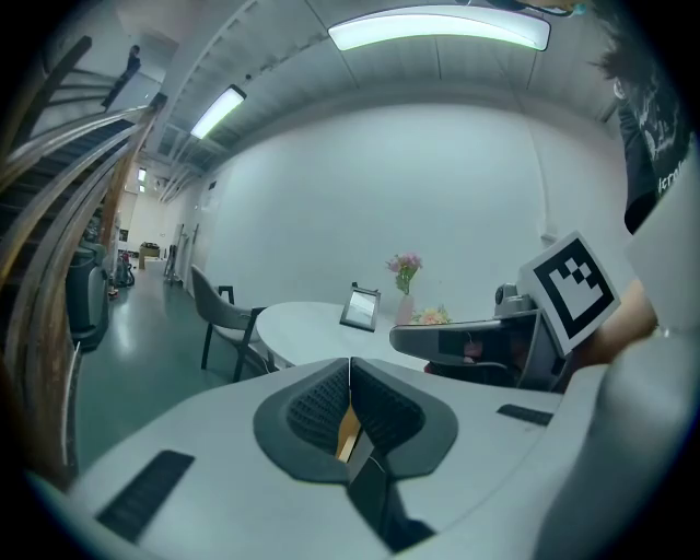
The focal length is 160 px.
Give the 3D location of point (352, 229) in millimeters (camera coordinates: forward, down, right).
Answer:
(963, -288, 18)

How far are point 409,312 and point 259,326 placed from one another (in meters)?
0.55

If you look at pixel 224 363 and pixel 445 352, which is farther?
pixel 224 363

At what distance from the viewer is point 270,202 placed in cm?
132.4

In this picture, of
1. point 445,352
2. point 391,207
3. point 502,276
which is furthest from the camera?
point 391,207

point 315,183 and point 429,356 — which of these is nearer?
point 429,356

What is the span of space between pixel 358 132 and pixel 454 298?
131.0 centimetres

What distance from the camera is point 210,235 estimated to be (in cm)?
189.4

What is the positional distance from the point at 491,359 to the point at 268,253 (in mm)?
1423

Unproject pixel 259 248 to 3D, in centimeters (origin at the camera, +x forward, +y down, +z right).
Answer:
(132.4, -24.7, -78.0)

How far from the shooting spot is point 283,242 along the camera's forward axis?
119.8 centimetres

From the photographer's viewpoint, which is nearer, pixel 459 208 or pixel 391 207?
pixel 459 208

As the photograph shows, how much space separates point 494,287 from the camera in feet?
2.09

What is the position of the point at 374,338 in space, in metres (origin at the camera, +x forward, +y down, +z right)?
(0.469, 0.181, 0.074)

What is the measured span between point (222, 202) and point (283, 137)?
1215 millimetres

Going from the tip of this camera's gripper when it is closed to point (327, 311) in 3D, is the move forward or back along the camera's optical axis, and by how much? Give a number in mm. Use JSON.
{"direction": "forward", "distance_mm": 532}

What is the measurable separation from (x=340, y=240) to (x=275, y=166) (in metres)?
1.17

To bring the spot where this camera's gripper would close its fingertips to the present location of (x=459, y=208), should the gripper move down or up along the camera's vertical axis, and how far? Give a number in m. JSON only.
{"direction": "up", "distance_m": 0.409}

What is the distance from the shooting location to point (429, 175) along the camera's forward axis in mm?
796

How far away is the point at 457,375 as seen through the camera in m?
0.12

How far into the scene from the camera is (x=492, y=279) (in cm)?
64.6

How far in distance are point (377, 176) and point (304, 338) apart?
98.6cm

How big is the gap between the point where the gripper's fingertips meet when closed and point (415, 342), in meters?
0.05

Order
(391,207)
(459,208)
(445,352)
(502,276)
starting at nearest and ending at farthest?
(445,352) → (502,276) → (459,208) → (391,207)

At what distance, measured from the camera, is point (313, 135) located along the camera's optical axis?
121.3 centimetres

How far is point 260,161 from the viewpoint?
1518 mm

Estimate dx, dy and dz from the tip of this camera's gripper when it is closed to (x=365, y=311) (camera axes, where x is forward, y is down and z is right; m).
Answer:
(0.451, 0.064, 0.048)
